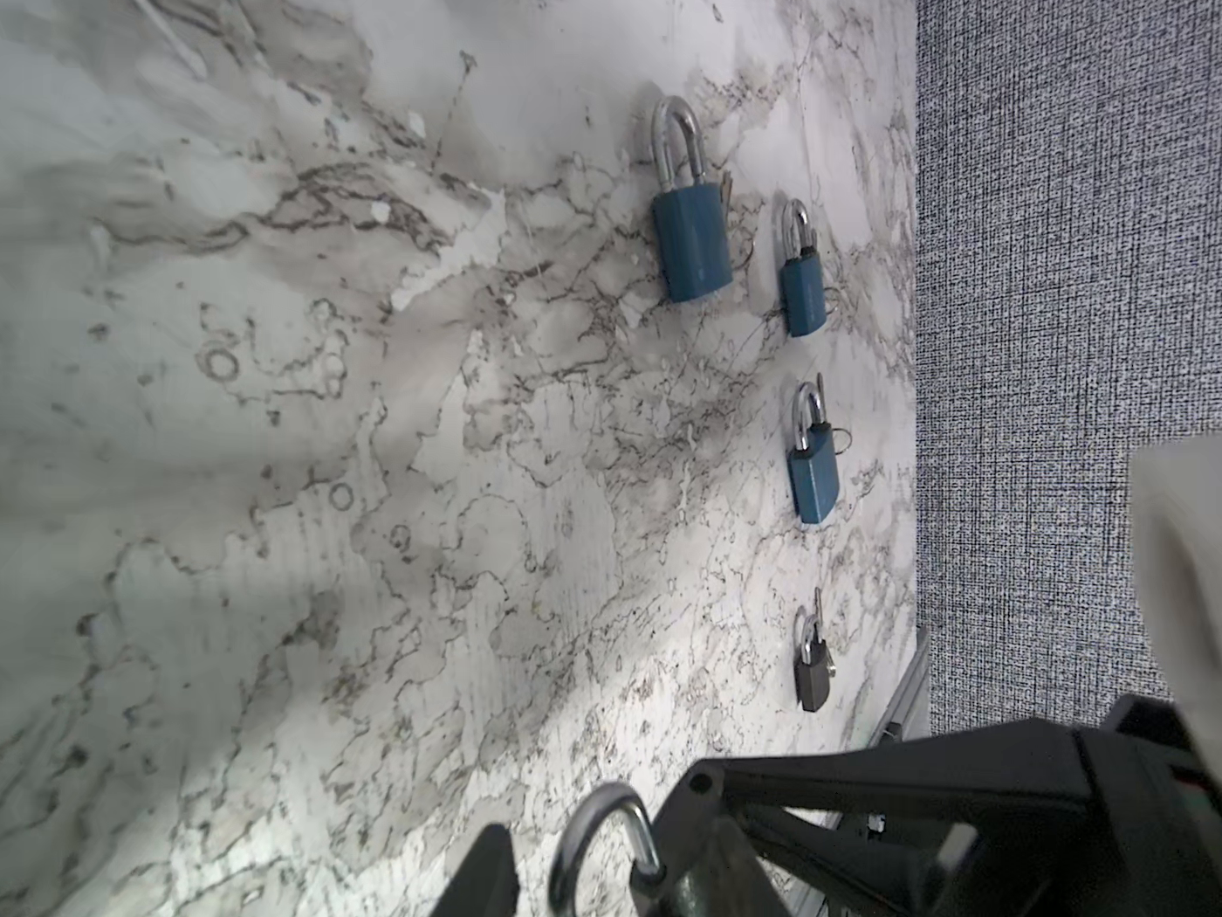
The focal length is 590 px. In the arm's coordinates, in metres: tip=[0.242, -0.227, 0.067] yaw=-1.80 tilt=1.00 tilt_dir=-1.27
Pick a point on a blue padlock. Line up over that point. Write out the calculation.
Blue padlock: at (812, 458)
Where the gripper would land: (585, 852)
Gap right in the picture ≈ 0.249 m
Gap up in the picture ≈ 0.077 m
Picture right, in the arm's axes = (cos(yaw), sin(yaw)) = (cos(-1.80), sin(-1.80)) = (-0.227, -0.974)
Picture up, in the arm's axes = (-sin(yaw), cos(yaw)) = (0.974, -0.227)
Move = gap right × picture right + gap up × picture up = 0.249 × (-0.227, -0.974) + 0.077 × (0.974, -0.227) = (0.018, -0.260) m
Goal = tip + move = (0.242, -0.227) + (0.018, -0.260) = (0.260, -0.487) m
Length of the move = √(0.018² + (-0.260)²) = 0.261 m
Lined up to begin with (within 0.02 m)? 0.261 ≥ 0.02, so no
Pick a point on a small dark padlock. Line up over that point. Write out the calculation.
Small dark padlock: at (812, 669)
Where the gripper would land: (585, 852)
Gap right in the picture ≈ 0.267 m
Gap up in the picture ≈ -0.036 m, ignoring height (the point only appears above the landing spot because of the viewpoint)
Picture right, in the arm's axes = (cos(yaw), sin(yaw)) = (cos(-1.80), sin(-1.80)) = (-0.227, -0.974)
Picture up, in the arm's axes = (-sin(yaw), cos(yaw)) = (0.974, -0.227)
Move = gap right × picture right + gap up × picture up = 0.267 × (-0.227, -0.974) + (-0.036) × (0.974, -0.227) = (-0.096, -0.252) m
Goal = tip + move = (0.242, -0.227) + (-0.096, -0.252) = (0.146, -0.479) m
Length of the move = √((-0.096)² + (-0.252)²) = 0.270 m
Lined up to begin with (within 0.02 m)? 0.270 ≥ 0.02, so no
